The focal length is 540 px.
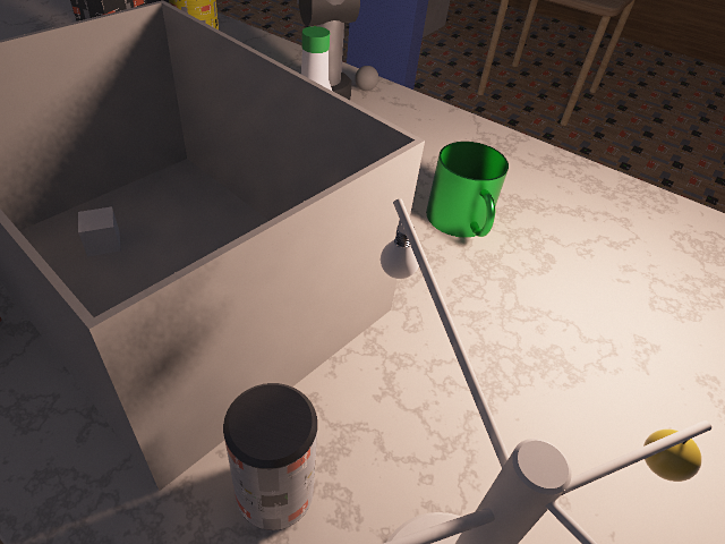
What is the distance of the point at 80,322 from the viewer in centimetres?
30.1

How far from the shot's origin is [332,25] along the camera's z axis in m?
0.836

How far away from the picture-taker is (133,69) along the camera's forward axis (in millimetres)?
643

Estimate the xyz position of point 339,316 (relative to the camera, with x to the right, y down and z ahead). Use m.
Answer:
(-0.023, 0.043, 0.523)

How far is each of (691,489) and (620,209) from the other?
41.3 cm

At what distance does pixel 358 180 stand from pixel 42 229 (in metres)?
0.459

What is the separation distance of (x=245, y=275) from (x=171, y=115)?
17.54 inches

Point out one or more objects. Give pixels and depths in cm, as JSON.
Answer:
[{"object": "ball", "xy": [674, 458], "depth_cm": 35.0}, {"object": "bulb", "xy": [399, 256], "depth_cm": 35.2}]

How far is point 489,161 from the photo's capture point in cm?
71.7

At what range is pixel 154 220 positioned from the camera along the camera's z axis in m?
0.679

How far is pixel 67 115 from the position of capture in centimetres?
61.2

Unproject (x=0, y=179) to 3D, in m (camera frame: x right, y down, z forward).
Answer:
(-0.414, -0.106, 0.594)

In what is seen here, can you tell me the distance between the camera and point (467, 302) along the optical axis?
0.636m

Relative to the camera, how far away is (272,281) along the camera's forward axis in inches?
15.83
